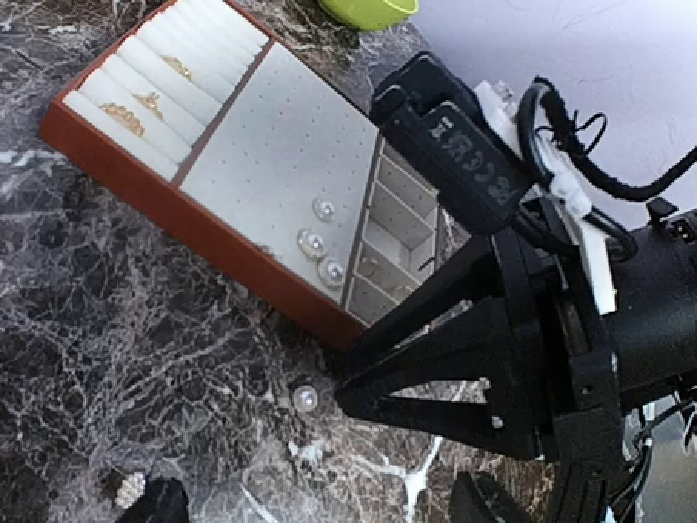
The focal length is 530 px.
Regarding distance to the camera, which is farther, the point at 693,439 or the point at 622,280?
the point at 693,439

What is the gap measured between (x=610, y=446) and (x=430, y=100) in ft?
0.399

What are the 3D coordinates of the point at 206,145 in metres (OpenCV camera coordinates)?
(-0.062, -0.051, 0.222)

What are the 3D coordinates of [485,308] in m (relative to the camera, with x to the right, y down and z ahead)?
(0.045, 0.015, 0.168)

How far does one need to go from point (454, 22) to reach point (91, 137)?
540mm

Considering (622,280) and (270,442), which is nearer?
(622,280)

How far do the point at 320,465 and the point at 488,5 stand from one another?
56.3 cm

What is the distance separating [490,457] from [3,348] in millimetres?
268

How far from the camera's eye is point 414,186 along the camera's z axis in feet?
1.101

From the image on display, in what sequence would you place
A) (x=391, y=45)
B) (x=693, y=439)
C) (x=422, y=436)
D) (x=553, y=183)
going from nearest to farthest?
(x=553, y=183) < (x=422, y=436) < (x=391, y=45) < (x=693, y=439)

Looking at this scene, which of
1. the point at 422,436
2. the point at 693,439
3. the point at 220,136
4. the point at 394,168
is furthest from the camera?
the point at 693,439

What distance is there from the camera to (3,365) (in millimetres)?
146

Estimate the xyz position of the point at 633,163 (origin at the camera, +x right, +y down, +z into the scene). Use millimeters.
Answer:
(345, -111, 566)

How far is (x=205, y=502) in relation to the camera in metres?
0.176

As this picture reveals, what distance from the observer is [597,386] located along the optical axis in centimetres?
13.8

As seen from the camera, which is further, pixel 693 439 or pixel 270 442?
pixel 693 439

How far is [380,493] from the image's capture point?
0.766ft

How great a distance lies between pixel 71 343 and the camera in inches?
6.56

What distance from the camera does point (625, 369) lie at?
0.525 feet

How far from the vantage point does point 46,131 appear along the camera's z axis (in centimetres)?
18.5

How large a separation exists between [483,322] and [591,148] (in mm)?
502

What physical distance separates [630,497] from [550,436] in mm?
357

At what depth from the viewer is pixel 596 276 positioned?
0.151 meters
